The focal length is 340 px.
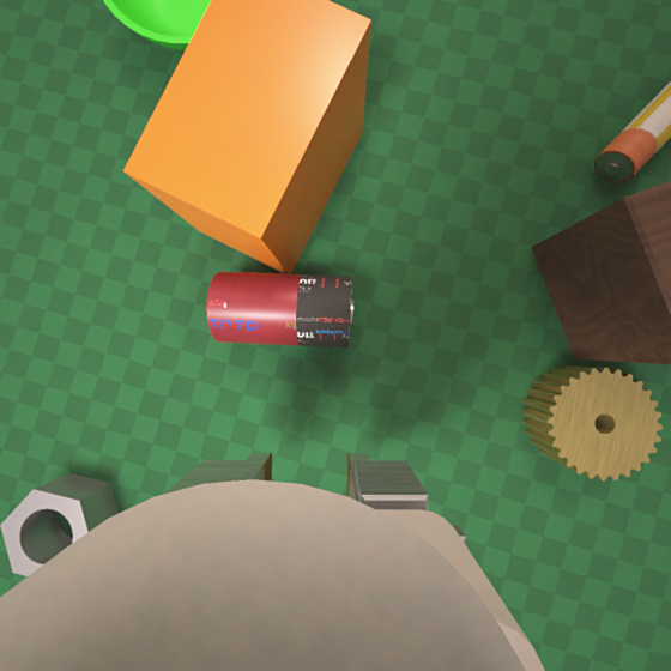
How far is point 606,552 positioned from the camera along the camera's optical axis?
0.168 metres

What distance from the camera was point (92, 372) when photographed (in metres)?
0.178

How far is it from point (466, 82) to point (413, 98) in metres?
0.028

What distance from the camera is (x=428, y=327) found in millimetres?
174

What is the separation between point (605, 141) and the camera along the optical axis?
17.5cm

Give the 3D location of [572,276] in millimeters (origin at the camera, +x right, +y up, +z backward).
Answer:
(105, 26, -152)

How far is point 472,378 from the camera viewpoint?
17.3cm

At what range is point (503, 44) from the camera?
0.178 meters

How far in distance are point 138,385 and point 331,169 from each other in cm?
14.4

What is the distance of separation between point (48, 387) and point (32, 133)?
0.446 feet

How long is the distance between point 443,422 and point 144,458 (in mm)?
154

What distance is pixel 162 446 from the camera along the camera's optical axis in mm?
176

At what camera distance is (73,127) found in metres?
0.183

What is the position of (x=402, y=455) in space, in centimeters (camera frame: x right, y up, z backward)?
(3.4, -6.1, -17.3)
